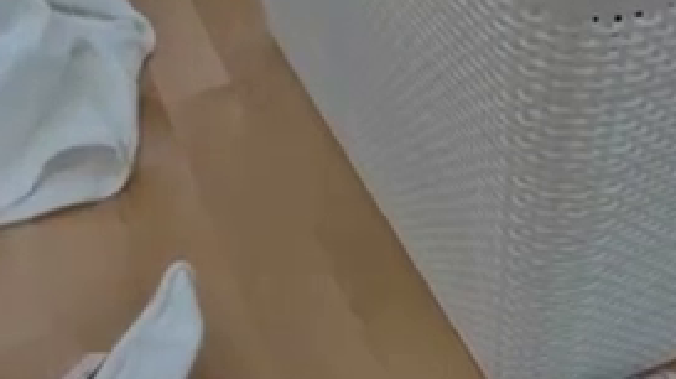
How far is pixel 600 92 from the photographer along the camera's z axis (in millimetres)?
195

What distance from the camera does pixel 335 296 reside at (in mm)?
378

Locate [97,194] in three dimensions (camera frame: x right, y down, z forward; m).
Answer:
(-0.130, 0.004, 0.444)

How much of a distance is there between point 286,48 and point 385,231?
0.155 m

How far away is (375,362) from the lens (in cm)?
34.8

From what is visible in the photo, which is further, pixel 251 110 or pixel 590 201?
pixel 251 110

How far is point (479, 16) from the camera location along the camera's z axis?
21.0 cm

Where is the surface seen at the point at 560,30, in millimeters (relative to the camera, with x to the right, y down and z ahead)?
(50, -35, 184)

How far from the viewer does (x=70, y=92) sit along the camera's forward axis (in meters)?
0.487

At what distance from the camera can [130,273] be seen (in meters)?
0.403

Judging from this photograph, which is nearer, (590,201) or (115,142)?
(590,201)

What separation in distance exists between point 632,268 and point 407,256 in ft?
0.483

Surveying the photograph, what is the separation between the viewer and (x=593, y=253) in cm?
24.4

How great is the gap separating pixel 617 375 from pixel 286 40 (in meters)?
0.280

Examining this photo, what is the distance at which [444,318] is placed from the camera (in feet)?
1.188

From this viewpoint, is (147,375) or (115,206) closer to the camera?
(147,375)

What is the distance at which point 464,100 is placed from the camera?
0.241 meters

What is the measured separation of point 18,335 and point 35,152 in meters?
0.117

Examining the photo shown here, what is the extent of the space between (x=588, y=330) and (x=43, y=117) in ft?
1.089

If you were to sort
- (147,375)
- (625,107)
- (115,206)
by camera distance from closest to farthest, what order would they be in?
(625,107)
(147,375)
(115,206)

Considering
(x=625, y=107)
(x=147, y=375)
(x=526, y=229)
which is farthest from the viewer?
(x=147, y=375)

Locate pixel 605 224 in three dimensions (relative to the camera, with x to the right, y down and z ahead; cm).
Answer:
(7.9, 1.0, 23.4)

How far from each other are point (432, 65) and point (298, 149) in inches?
8.21
